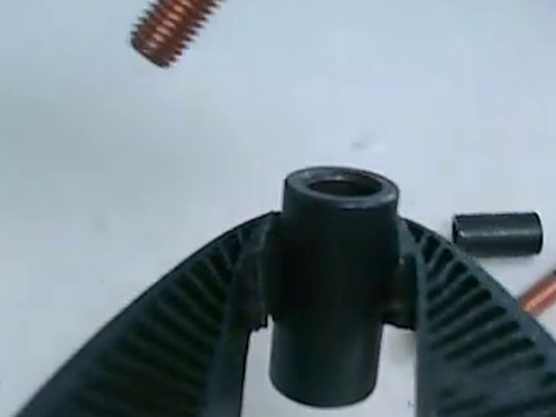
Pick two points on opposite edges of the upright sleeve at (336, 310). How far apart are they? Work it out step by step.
Actual size ≈ 4.2 cm
Edges: (329, 166), (341, 405)
Size in the image = √((341 − 329)² + (405 − 166)²) = 239 px
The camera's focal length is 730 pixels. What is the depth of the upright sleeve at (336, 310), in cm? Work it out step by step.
Distance from the camera = focal length × actual size / size in the image = 730 × 4.2 / 239 = 12.8 cm
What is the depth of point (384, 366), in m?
0.265
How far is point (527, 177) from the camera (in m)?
0.354
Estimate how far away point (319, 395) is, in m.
0.127
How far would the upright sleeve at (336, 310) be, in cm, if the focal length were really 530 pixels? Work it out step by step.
Distance from the camera = focal length × actual size / size in the image = 530 × 4.2 / 239 = 9.3 cm
